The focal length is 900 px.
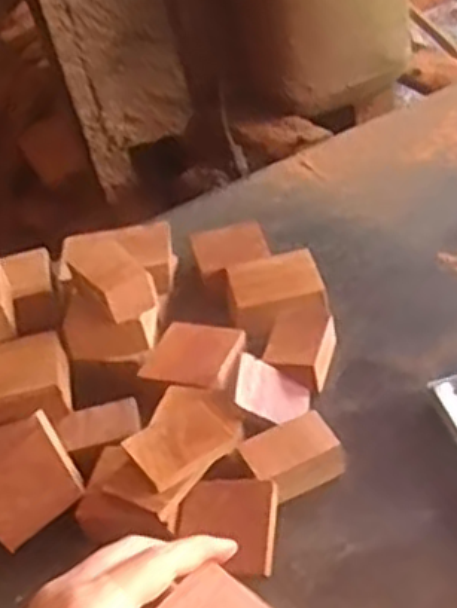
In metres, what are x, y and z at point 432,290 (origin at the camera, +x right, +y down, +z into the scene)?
(0.153, -0.010, 0.669)

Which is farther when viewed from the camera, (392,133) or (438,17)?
(438,17)

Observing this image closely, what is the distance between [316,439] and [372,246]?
0.241m

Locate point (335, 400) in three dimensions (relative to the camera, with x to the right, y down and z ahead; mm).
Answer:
(72, 65, 599)

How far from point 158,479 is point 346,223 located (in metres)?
0.327

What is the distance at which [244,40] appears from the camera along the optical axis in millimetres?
985

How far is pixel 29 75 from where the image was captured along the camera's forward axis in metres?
1.471

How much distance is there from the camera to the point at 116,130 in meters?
1.030

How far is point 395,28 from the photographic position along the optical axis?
1014 mm

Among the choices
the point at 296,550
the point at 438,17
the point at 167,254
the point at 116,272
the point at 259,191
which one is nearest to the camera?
the point at 296,550

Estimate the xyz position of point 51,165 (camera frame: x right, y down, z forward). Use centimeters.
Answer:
(-25.8, -20.1, 142.7)

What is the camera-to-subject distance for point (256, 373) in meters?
0.585

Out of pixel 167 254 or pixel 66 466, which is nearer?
pixel 66 466

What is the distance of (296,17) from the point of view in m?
0.956

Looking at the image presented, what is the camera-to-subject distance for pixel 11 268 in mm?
688

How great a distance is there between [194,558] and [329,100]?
0.681 m

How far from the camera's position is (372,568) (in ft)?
1.610

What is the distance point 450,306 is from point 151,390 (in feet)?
0.735

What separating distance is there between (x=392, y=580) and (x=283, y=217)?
1.242 feet

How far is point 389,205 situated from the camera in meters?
0.771

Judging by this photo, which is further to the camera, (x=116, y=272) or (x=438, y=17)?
(x=438, y=17)

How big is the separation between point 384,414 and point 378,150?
345 mm

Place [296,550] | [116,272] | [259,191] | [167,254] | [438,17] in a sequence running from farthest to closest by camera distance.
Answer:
[438,17]
[259,191]
[167,254]
[116,272]
[296,550]
